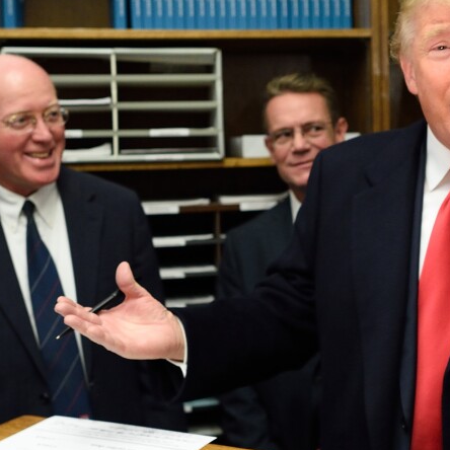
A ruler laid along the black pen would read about 0.13 m.
